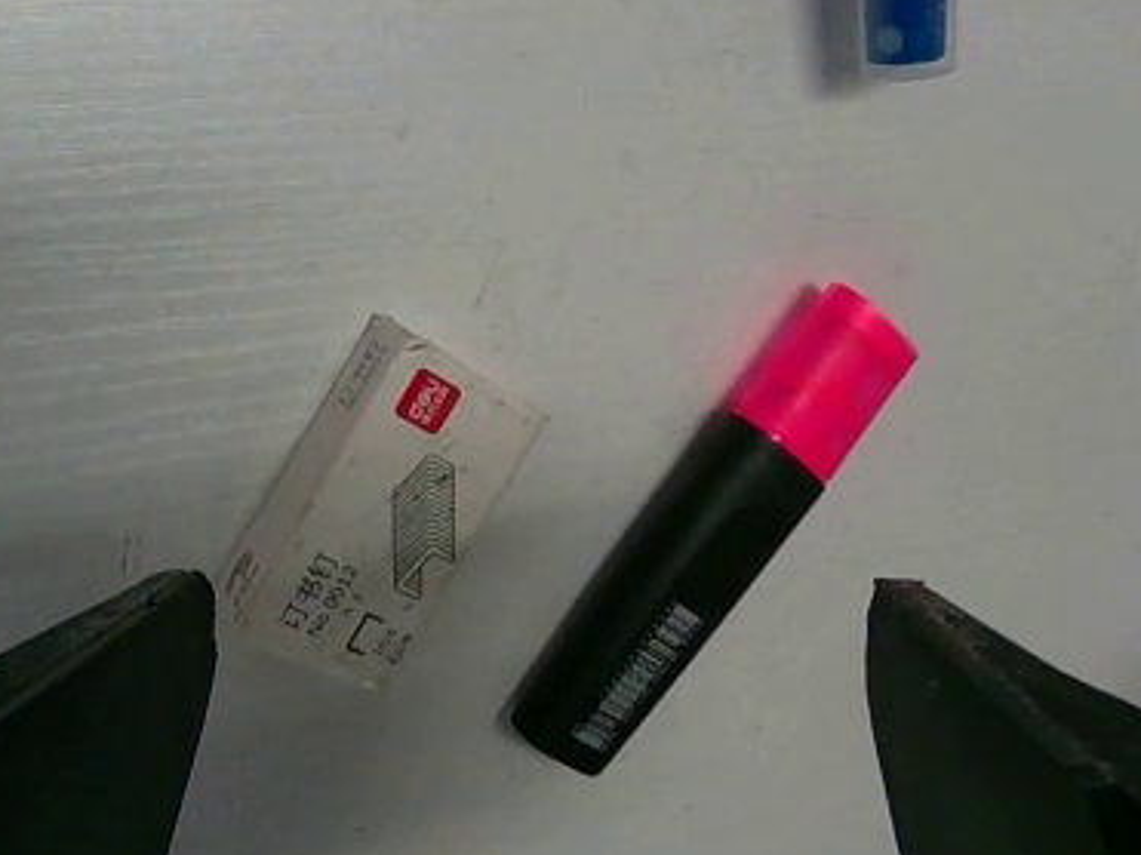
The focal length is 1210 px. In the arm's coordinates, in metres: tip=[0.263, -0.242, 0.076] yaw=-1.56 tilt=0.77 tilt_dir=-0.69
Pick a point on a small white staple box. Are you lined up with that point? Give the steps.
Small white staple box: pixel (410, 447)
Going straight down, the gripper lands at: (381, 490)
Error right in the picture ~ 0.005 m
Error up in the picture ~ 0.007 m
Picture right, in the arm's axes = (cos(yaw), sin(yaw)) = (cos(-1.56), sin(-1.56)) = (0.011, -1.000)
Picture up, in the arm's axes = (-sin(yaw), cos(yaw)) = (1.000, 0.011)
Move = error right * picture right + error up * picture up = 0.005 * (0.011, -1.000) + 0.007 * (1.000, 0.011) = (0.007, -0.005) m
Target = tip + move = (0.263, -0.242) + (0.007, -0.005) = (0.270, -0.247) m
Length of the move = sqrt(0.007**2 + (-0.005)**2) = 0.009 m
Lined up (within 0.02 m)? 0.009 < 0.02, so yes
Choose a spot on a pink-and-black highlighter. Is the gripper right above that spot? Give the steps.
Pink-and-black highlighter: pixel (767, 453)
Going straight down, the gripper lands at: (381, 490)
Error right in the picture ~ 0.076 m
Error up in the picture ~ -0.006 m, after correcting for the viewing angle (in raw pixels, the point is above the landing spot)
Picture right, in the arm's axes = (cos(yaw), sin(yaw)) = (cos(-1.56), sin(-1.56)) = (0.011, -1.000)
Picture up, in the arm's axes = (-sin(yaw), cos(yaw)) = (1.000, 0.011)
Move = error right * picture right + error up * picture up = 0.076 * (0.011, -1.000) + (-0.006) * (1.000, 0.011) = (-0.005, -0.076) m
Target = tip + move = (0.263, -0.242) + (-0.005, -0.076) = (0.258, -0.318) m
Length of the move = sqrt((-0.005)**2 + (-0.076)**2) = 0.076 m
Lined up (within 0.02 m)? 0.076 >= 0.02, so no
